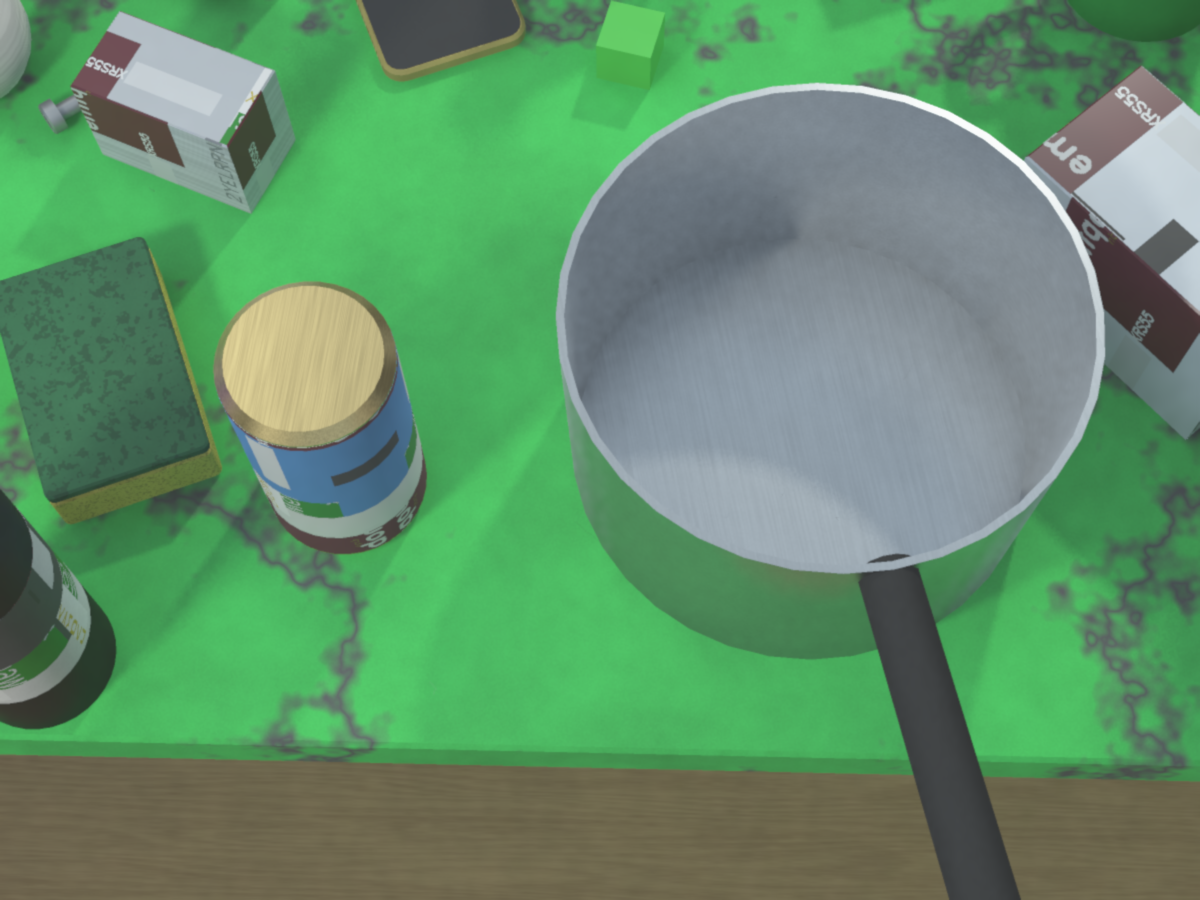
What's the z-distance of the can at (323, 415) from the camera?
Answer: about 25.5 in
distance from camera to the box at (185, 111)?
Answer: about 30.5 in
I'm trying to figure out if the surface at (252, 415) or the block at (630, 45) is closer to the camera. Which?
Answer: the surface at (252, 415)
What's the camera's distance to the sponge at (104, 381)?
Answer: about 29.7 in
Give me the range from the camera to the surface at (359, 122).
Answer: about 33.0 in
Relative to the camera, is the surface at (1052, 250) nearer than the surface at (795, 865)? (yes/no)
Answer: yes
